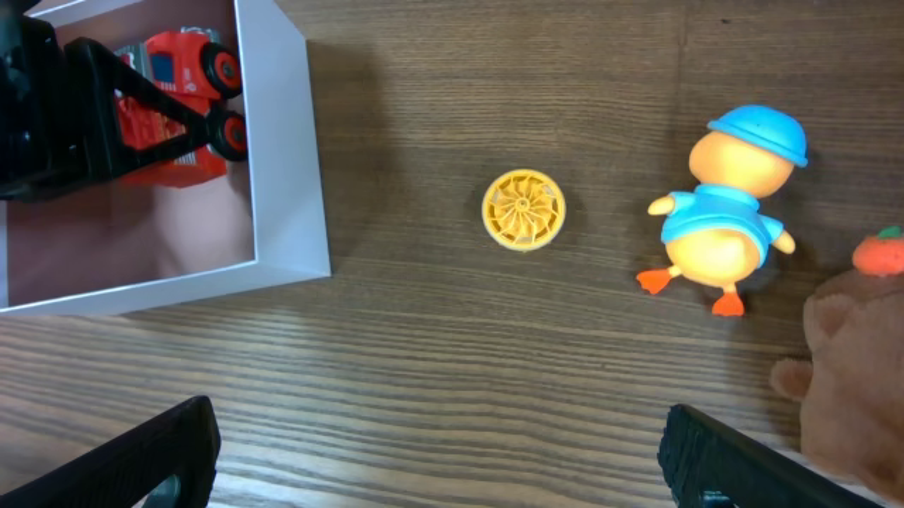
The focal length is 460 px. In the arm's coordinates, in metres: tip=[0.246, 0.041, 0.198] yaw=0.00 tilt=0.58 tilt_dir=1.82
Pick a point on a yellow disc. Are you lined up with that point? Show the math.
Yellow disc: at (523, 199)
Going straight down, the gripper lands at: (500, 346)
Gap right in the image ≈ 0.017 m
Gap up in the image ≈ 0.092 m
Image right, in the arm's axes = (cos(yaw), sin(yaw)) = (cos(0.00), sin(0.00)) = (1.000, 0.000)
Image up, in the arm's axes = (-sin(yaw), cos(yaw)) = (0.000, 1.000)
Move = gap right × image right + gap up × image up = 0.017 × (1.000, 0.000) + 0.092 × (0.000, 1.000) = (0.017, 0.092) m
Target = tip + move = (0.246, 0.041) + (0.017, 0.092) = (0.263, 0.133) m
Distance to move = √(0.017² + 0.092²) = 0.094 m
Lined up (within 0.02 m)? 0.094 ≥ 0.02, so no
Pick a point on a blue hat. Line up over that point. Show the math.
Blue hat: at (760, 126)
Going straight down, the gripper lands at: (500, 346)
Gap right in the image ≈ 0.143 m
Gap up in the image ≈ 0.121 m
Image right, in the arm's axes = (cos(yaw), sin(yaw)) = (cos(0.00), sin(0.00)) = (1.000, 0.000)
Image up, in the arm's axes = (-sin(yaw), cos(yaw)) = (0.000, 1.000)
Move = gap right × image right + gap up × image up = 0.143 × (1.000, 0.000) + 0.121 × (0.000, 1.000) = (0.143, 0.121) m
Target = tip + move = (0.246, 0.041) + (0.143, 0.121) = (0.389, 0.162) m
Distance to move = √(0.143² + 0.121²) = 0.187 m
Already lined up (within 0.02 m)? 0.187 ≥ 0.02, so no
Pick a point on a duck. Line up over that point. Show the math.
Duck: at (749, 154)
Going straight down, the gripper lands at: (500, 346)
Gap right in the image ≈ 0.139 m
Gap up in the image ≈ 0.107 m
Image right, in the arm's axes = (cos(yaw), sin(yaw)) = (cos(0.00), sin(0.00)) = (1.000, 0.000)
Image up, in the arm's axes = (-sin(yaw), cos(yaw)) = (0.000, 1.000)
Move = gap right × image right + gap up × image up = 0.139 × (1.000, 0.000) + 0.107 × (0.000, 1.000) = (0.139, 0.107) m
Target = tip + move = (0.246, 0.041) + (0.139, 0.107) = (0.385, 0.148) m
Distance to move = √(0.139² + 0.107²) = 0.175 m
Already lined up (within 0.02 m)? 0.175 ≥ 0.02, so no
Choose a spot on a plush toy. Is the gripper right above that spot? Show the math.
Plush toy: at (845, 385)
Going straight down, the gripper lands at: (500, 346)
Gap right in the image ≈ 0.173 m
Gap up in the image ≈ -0.014 m
Image right, in the arm's axes = (cos(yaw), sin(yaw)) = (cos(0.00), sin(0.00)) = (1.000, 0.000)
Image up, in the arm's axes = (-sin(yaw), cos(yaw)) = (0.000, 1.000)
Move = gap right × image right + gap up × image up = 0.173 × (1.000, 0.000) + (-0.014) × (0.000, 1.000) = (0.173, -0.014) m
Target = tip + move = (0.246, 0.041) + (0.173, -0.014) = (0.419, 0.027) m
Distance to move = √(0.173² + (-0.014)²) = 0.174 m
Lined up (within 0.02 m)? 0.174 ≥ 0.02, so no
